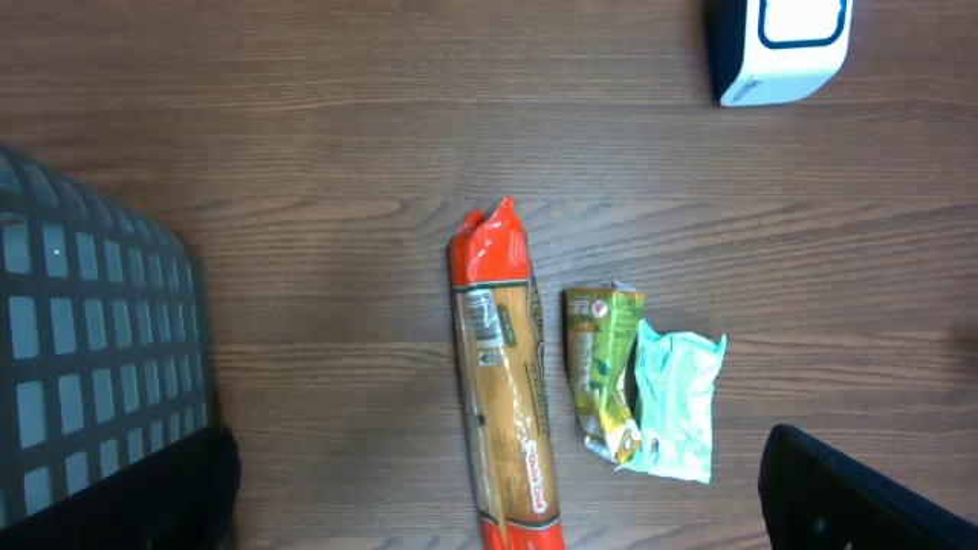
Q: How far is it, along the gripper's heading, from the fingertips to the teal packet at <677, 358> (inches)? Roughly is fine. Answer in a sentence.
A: Looking down the gripper's axis, the fingertips are behind the teal packet at <677, 358> by 11 inches.
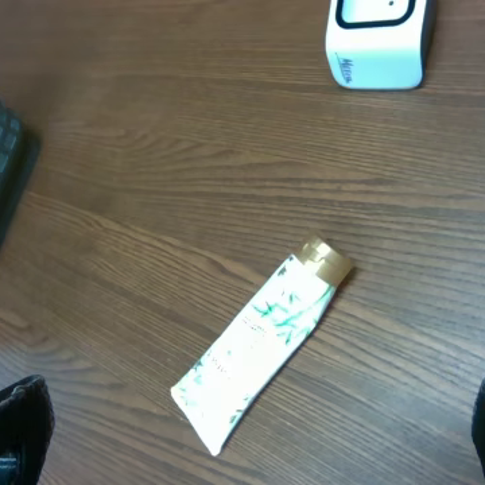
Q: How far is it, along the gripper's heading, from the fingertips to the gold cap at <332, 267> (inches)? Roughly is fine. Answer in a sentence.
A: Looking down the gripper's axis, the fingertips are behind the gold cap at <332, 267> by 10 inches.
